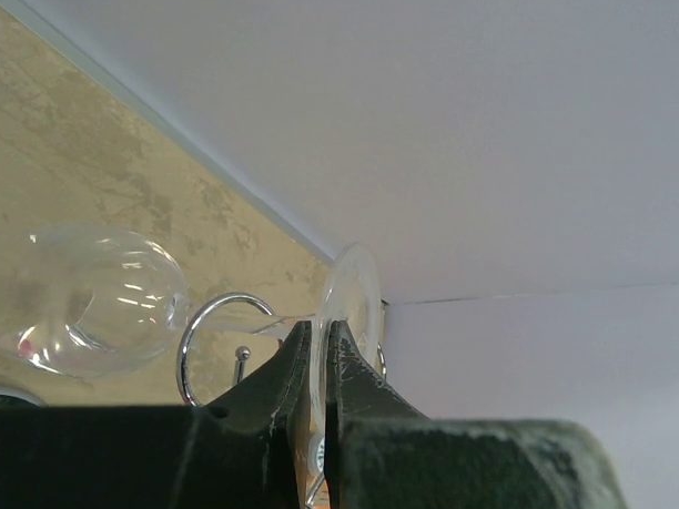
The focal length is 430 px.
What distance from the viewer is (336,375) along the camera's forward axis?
9.4 centimetres

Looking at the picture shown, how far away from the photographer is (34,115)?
424 millimetres

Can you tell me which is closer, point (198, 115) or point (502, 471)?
point (502, 471)

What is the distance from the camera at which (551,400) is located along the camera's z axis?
0.876 metres

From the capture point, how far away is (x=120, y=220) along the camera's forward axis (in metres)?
0.491

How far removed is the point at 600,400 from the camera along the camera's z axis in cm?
83.5

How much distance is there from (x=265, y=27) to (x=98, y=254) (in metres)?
0.290

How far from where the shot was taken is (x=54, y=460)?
0.031 m

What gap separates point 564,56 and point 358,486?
0.511 meters

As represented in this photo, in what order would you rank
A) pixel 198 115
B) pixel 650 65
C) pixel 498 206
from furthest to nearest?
pixel 498 206 → pixel 198 115 → pixel 650 65

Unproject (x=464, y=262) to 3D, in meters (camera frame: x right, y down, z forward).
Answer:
(0.256, 0.016, 0.880)

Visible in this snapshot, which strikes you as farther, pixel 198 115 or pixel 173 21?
pixel 198 115

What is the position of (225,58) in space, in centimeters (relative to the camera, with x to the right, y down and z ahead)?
(-12.8, -22.1, 48.5)

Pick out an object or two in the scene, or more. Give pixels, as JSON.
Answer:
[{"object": "chrome scroll", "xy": [214, 334]}, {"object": "wine glass", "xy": [352, 284]}]

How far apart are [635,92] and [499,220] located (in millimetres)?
293

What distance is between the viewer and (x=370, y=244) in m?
0.851

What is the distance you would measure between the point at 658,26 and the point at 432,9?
20.8 centimetres

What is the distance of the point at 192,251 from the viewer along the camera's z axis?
0.577m
